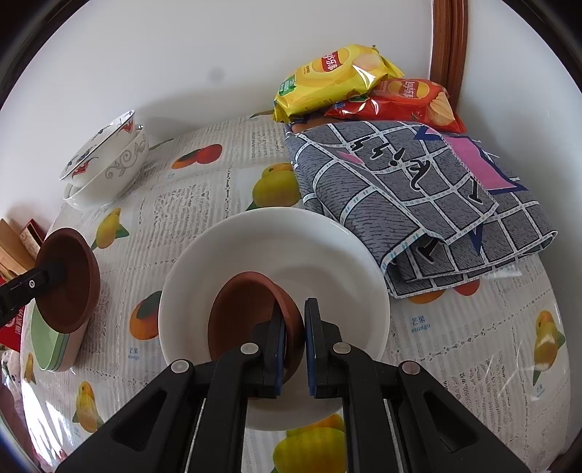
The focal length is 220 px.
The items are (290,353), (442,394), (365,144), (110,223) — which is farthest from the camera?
(110,223)

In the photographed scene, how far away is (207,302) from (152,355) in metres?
0.09

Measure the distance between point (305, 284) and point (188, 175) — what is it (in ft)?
0.77

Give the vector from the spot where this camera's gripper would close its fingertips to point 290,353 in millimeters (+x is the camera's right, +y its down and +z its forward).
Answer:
(-4, 12, -33)

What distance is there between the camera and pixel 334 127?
8.34 inches

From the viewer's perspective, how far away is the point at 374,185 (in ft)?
0.45

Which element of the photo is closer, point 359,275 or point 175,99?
point 359,275

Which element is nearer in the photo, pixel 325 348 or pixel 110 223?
pixel 325 348

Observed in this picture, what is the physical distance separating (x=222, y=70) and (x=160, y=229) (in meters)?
0.31

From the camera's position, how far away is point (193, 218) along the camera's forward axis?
0.743 feet

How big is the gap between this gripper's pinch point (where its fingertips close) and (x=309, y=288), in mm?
19

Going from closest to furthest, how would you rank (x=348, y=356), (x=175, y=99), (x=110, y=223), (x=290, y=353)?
(x=348, y=356)
(x=290, y=353)
(x=110, y=223)
(x=175, y=99)

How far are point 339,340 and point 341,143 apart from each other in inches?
7.25

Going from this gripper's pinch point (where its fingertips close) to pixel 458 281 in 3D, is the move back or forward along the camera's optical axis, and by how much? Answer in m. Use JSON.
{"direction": "forward", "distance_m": 0.019}

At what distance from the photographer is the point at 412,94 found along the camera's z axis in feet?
0.75

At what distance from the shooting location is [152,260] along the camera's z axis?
0.661 ft

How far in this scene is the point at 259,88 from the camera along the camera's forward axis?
1.104 feet

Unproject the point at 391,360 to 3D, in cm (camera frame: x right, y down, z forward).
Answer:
(6.7, 7.8, 13.3)

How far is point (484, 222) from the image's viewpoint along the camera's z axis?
0.15 meters

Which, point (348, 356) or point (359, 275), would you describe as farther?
point (359, 275)

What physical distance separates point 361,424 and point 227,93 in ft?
1.52

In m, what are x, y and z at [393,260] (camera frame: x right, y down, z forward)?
(0.069, 0.009, 0.148)

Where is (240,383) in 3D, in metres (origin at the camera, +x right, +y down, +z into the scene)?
(-0.018, 0.044, 0.061)

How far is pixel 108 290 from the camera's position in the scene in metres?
0.19

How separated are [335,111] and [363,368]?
1.056 feet

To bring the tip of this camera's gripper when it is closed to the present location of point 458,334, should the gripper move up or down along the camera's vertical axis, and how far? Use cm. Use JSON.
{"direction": "down", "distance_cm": 3.1}

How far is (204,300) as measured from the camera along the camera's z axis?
12.9cm
